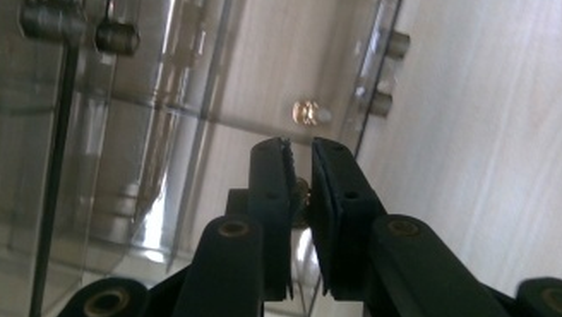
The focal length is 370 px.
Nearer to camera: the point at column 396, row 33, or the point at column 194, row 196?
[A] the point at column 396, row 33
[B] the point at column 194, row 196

A

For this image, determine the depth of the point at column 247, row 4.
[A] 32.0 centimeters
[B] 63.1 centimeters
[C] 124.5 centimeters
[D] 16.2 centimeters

D

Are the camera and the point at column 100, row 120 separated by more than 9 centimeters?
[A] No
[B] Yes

B

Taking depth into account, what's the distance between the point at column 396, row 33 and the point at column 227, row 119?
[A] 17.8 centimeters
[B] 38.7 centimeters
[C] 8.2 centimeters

C

